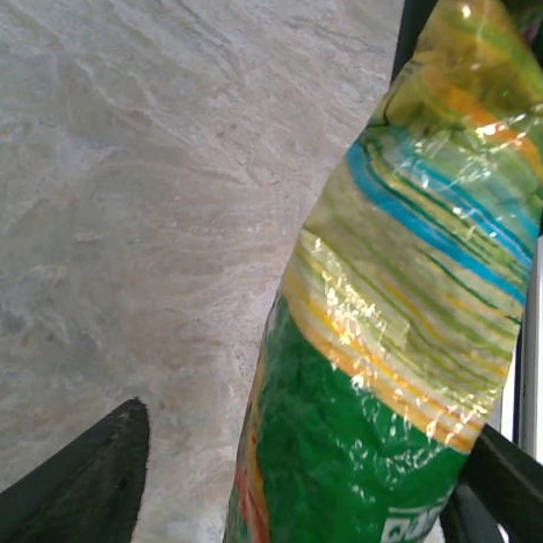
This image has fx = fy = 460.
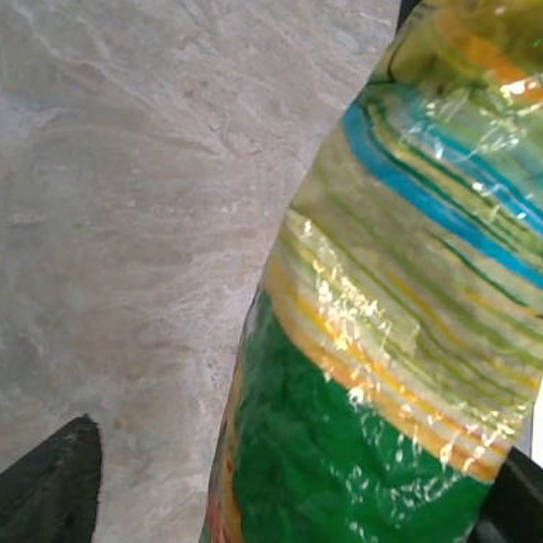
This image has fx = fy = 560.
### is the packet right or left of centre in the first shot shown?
right

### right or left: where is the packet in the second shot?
right

